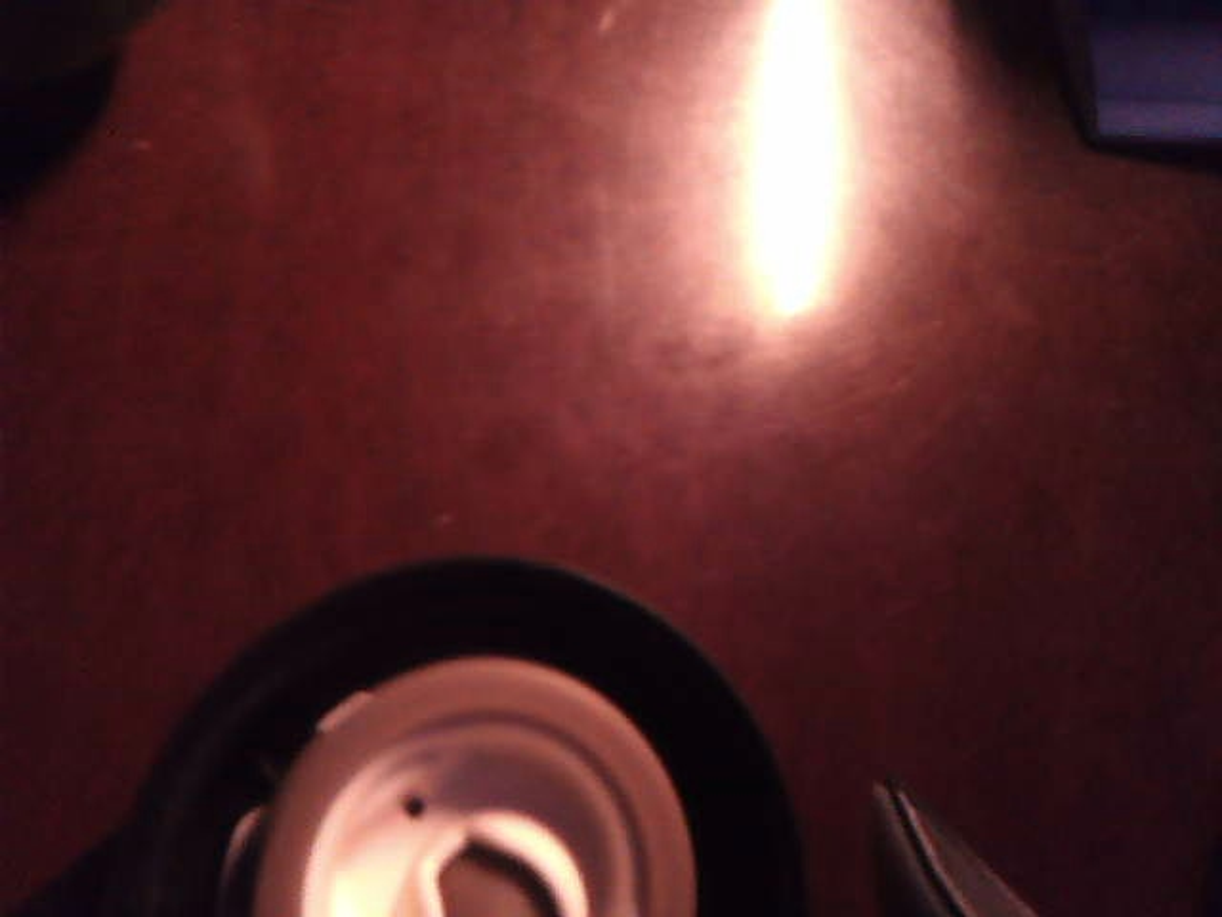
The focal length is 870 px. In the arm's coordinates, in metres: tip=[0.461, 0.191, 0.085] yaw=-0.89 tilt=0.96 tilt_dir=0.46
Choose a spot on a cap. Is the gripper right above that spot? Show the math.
Cap: pixel (480, 767)
Where the gripper would land: (540, 793)
Offset right in the picture: about -0.009 m
Offset up in the picture: about 0.002 m
Picture right, in the arm's axes = (cos(yaw), sin(yaw)) = (cos(-0.89), sin(-0.89)) = (0.629, -0.777)
Picture up, in the arm's axes = (-sin(yaw), cos(yaw)) = (0.777, 0.629)
Move = offset right * picture right + offset up * picture up = -0.009 * (0.629, -0.777) + 0.002 * (0.777, 0.629) = (-0.004, 0.008) m
New position = tip + move = (0.461, 0.191) + (-0.004, 0.008) = (0.457, 0.199) m
Length of the move = sqrt((-0.004)^2 + 0.008^2) = 0.009 m
Lined up (within 0.02 m)? 0.009 < 0.02, so yes
